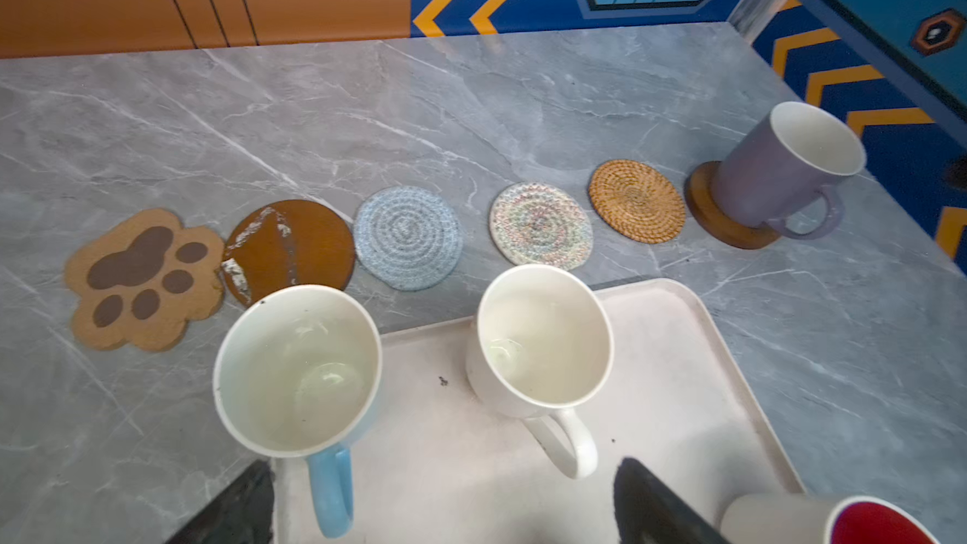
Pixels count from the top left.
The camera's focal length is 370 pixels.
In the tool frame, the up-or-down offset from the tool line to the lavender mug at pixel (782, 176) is 0.01 m up.
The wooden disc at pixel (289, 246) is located 0.28 m from the end effector's fingertips.
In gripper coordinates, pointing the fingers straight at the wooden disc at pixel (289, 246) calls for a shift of 0.13 m left and 0.04 m down.
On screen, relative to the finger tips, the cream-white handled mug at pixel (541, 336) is higher.
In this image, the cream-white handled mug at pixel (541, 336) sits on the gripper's right.
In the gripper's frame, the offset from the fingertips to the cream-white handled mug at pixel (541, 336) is 0.08 m right, 0.08 m down and 0.17 m forward.
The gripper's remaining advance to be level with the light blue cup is 0.15 m.
